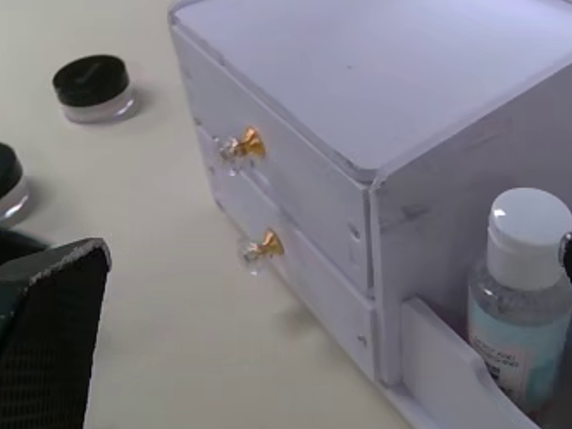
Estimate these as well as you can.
(1) Who is nearer to the camera, the surface at [297, 78] or the surface at [491, 252]?
Solution: surface at [491, 252]
(2) What is the distance between the camera and the surface at [212, 118]? Give it in millimeters. Just the number.
Solution: 319
(3) If I drew a straight line from the surface at [288, 250] to the surface at [297, 78], how long would it be? Give it in millimeters. Just the number.
Solution: 83
(4) Which is closer: the surface at [557, 24], the surface at [288, 250]?
Solution: surface at [557, 24]
(5) Distance of the surface at [557, 24] relative to the surface at [329, 52]? Give it in millimeters. Just the number.
Solution: 86
(6) Give me the depth of the surface at [261, 193]. Give it in millimeters. Just the number.
Solution: 300
(7) What's the straight distance from the surface at [212, 118] over to the surface at [491, 252]? Give it in millimeters. Just the number.
Solution: 159
(8) Find the distance between the surface at [329, 52] and the camera. Give it in millimeters. Just the number.
Solution: 266
